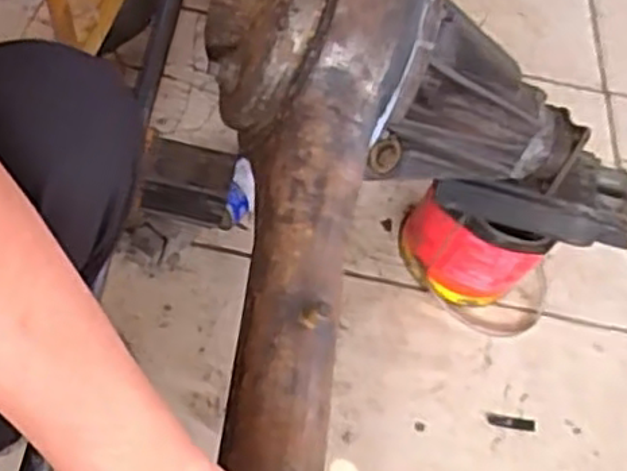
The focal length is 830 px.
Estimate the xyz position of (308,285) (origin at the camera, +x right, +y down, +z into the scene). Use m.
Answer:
(-0.007, 0.037, 0.634)

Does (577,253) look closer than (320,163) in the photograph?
No

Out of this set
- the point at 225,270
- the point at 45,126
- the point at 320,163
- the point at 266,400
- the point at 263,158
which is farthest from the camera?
the point at 225,270

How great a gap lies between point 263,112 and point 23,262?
0.37 meters

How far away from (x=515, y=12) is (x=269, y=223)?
0.79 meters

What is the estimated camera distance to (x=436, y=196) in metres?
0.94

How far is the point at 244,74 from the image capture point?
0.74 meters

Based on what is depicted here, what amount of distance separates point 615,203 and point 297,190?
0.38 metres

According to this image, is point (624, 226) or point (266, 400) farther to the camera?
point (624, 226)

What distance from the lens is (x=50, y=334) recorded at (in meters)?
0.39

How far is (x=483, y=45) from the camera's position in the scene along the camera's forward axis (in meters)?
0.80

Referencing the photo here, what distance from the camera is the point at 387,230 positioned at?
42.98 inches

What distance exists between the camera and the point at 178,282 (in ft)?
3.20

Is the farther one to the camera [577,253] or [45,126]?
[577,253]

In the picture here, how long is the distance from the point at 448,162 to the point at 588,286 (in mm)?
346

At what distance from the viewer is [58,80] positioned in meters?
0.47

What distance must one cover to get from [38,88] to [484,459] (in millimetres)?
682

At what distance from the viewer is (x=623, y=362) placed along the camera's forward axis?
104.5 centimetres

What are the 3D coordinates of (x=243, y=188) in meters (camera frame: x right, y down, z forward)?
(-0.087, -0.057, 0.993)

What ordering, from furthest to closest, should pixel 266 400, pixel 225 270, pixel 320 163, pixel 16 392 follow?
1. pixel 225 270
2. pixel 320 163
3. pixel 266 400
4. pixel 16 392

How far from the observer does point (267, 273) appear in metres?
0.65

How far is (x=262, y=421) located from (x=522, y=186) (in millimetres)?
429

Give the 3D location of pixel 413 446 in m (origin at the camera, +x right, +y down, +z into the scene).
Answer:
(0.103, 0.227, 0.949)
